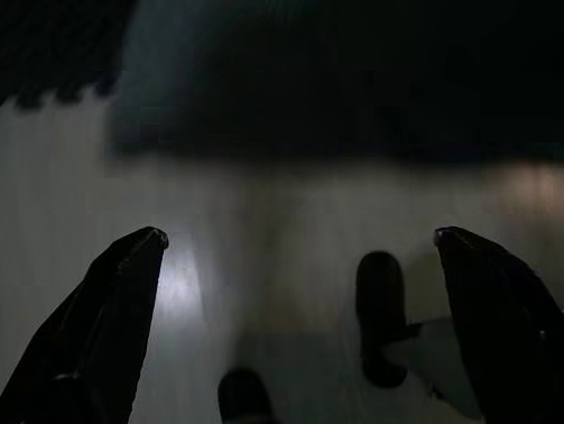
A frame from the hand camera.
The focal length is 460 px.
Input: Say the depth of pixel (163, 347). Measure in centimeters.
Output: about 61.7 cm
Input: What's the camera's distance to the pale floor located at (40, 185)? Measure in centimeters.
Output: about 64.0 cm
Input: Which is closer to where the photo was taken from, pixel (345, 357) or pixel (73, 305)?
Output: pixel (73, 305)
Input: Give me the depth of pixel (247, 239). Measure in centimeters.
Output: about 63.3 cm
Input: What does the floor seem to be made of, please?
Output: Wood or wood-look laminate.
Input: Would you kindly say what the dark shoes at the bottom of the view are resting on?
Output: The floor.
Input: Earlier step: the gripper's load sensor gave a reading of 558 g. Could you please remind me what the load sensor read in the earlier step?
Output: 558 g.
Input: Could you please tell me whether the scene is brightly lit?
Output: No, it's quite dark.
